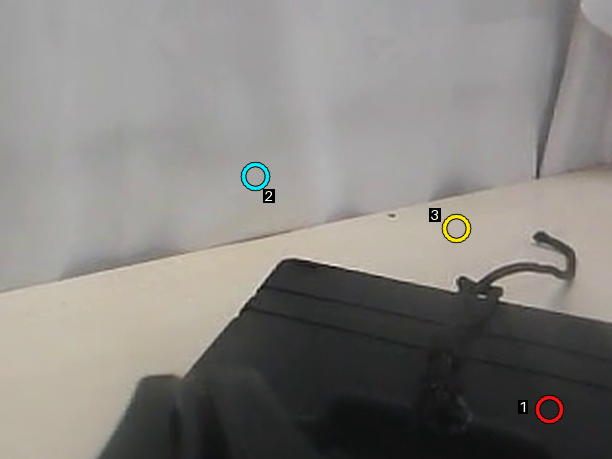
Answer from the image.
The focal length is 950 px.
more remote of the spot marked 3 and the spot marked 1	The spot marked 3.
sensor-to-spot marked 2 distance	89.1 cm.
